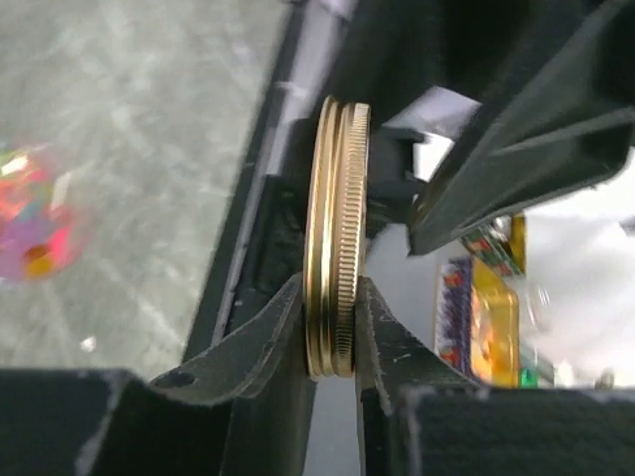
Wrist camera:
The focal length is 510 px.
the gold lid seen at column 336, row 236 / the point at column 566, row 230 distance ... 1298 mm
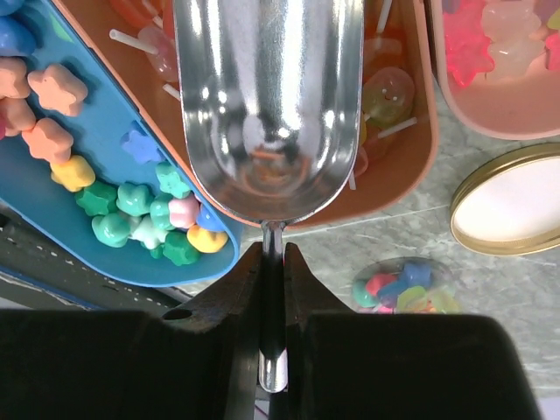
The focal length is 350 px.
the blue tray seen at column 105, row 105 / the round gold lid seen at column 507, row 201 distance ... 230 mm
